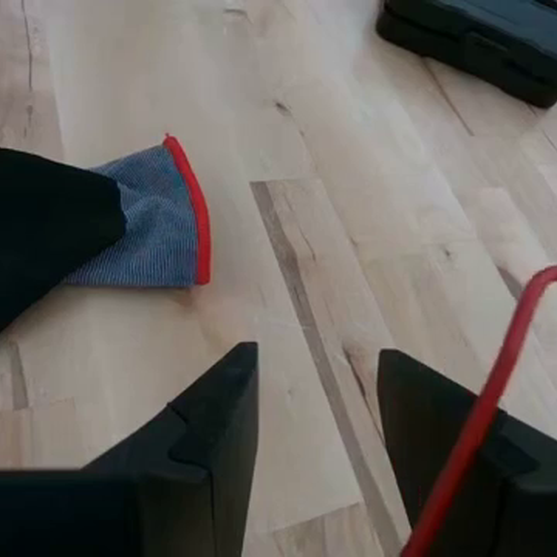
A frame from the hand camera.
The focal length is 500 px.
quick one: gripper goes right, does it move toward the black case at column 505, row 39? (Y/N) Y
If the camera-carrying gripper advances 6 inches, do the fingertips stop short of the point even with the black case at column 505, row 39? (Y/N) Y
